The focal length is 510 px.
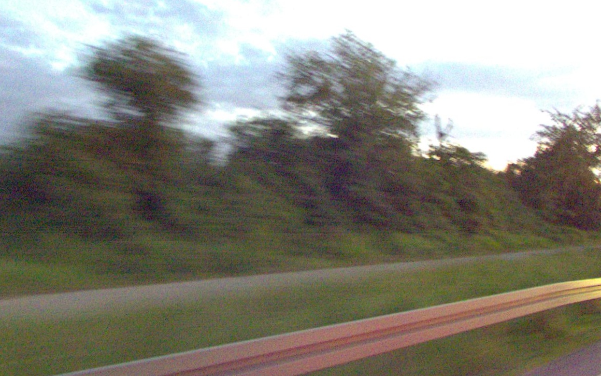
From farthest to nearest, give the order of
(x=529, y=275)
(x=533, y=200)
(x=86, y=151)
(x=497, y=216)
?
(x=533, y=200), (x=497, y=216), (x=86, y=151), (x=529, y=275)

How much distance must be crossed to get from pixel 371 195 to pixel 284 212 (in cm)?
520

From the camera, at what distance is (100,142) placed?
1445cm

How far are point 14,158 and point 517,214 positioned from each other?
27916 millimetres

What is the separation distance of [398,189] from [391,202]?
0.86 meters

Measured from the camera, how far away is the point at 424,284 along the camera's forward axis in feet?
31.1

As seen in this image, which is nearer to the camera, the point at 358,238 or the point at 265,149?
the point at 358,238

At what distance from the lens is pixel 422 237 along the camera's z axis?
65.3 ft

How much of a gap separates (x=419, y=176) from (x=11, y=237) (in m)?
18.1

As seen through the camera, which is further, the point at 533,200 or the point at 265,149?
the point at 533,200

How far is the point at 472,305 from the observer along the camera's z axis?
9.38m

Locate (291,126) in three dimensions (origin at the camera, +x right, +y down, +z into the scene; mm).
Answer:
(-381, -2339, 20573)

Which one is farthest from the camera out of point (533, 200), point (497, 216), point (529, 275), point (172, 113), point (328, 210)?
point (533, 200)

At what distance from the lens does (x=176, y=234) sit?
13.7 m

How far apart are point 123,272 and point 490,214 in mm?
22322

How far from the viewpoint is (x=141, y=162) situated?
14.0 m

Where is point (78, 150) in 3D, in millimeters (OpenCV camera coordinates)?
(-6495, -1079, 14626)

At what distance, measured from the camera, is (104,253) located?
11168mm

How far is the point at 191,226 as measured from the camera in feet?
45.8

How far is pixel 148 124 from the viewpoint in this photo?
50.5 feet

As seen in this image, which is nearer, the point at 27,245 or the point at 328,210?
the point at 27,245

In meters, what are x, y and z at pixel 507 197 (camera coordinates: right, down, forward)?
(12.67, 0.61, 32.92)

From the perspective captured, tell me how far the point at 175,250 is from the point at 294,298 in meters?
5.27
